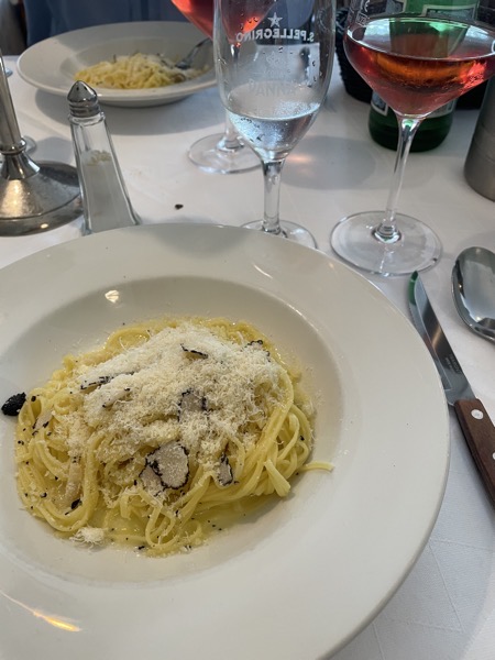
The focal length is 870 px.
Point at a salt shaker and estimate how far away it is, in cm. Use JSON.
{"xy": [97, 164], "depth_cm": 66.5}
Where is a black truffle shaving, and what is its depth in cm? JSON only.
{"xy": [101, 381], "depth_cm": 53.0}
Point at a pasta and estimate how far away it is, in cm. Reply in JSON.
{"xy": [163, 435], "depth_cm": 50.5}
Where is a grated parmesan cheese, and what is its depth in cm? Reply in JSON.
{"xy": [162, 391], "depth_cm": 51.6}
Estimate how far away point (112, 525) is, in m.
0.502
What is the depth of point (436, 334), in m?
0.570
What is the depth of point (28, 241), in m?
0.671
